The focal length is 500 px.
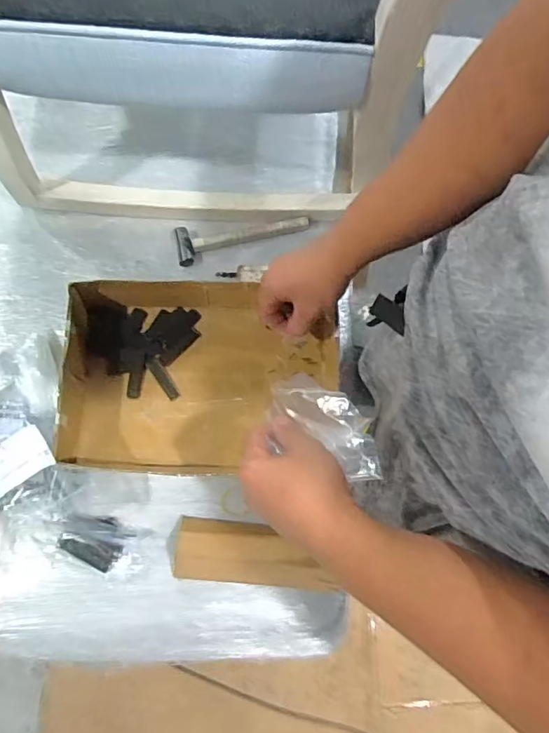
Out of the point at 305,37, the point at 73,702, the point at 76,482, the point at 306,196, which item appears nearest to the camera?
the point at 305,37

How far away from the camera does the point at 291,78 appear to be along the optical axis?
0.508m

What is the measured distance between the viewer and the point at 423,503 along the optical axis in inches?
17.16

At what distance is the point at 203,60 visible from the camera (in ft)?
1.605

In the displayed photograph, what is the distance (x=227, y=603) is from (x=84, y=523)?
187 millimetres

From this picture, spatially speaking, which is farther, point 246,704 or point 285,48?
point 246,704

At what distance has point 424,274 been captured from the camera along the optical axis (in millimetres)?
391

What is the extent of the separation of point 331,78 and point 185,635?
0.615 m

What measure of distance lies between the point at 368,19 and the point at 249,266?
0.954ft

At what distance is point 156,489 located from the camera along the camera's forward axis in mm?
599

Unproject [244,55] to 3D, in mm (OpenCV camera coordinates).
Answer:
(-28, -293, 484)

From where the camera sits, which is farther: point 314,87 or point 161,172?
point 161,172

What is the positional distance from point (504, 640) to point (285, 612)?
327 millimetres

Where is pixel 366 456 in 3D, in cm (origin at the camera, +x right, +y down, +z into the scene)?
(7.7, 7.6, 41.7)

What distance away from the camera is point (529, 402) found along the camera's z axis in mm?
240

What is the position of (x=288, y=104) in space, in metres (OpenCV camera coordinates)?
(0.015, -0.276, 0.540)

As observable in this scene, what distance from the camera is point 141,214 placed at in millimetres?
688

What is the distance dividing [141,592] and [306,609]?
0.620 feet

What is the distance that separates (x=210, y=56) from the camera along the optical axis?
0.485 meters

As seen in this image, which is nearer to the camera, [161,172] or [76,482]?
[76,482]

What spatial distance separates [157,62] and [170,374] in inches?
12.94

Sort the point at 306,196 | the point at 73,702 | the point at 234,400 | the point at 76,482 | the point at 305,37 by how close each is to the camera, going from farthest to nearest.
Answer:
the point at 73,702, the point at 306,196, the point at 234,400, the point at 76,482, the point at 305,37

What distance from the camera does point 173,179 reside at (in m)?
0.715
